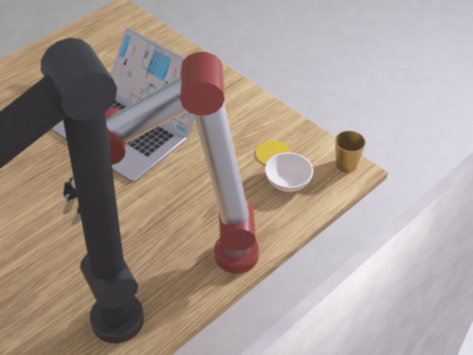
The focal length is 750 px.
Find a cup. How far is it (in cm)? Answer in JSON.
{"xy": [349, 150], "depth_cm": 209.5}
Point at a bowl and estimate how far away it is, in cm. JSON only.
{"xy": [289, 171], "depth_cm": 207.0}
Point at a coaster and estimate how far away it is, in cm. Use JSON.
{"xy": [270, 150], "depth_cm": 212.7}
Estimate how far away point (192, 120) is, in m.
2.133
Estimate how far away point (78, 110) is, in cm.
120.1
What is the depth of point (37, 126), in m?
1.197
